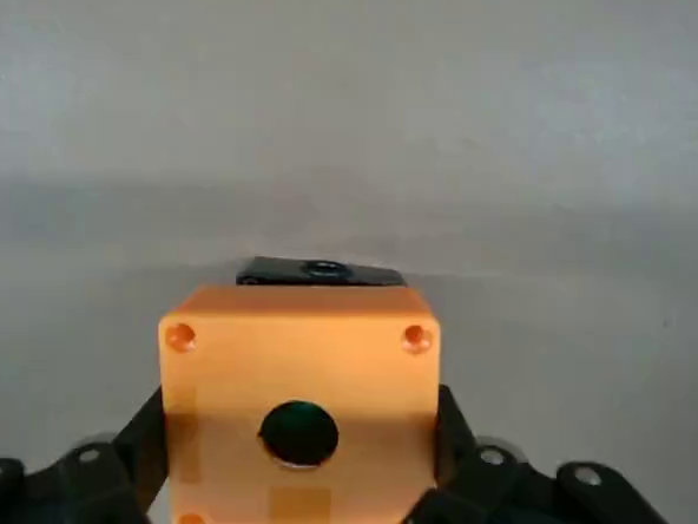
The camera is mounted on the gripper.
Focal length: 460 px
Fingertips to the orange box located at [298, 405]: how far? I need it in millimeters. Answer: 30mm
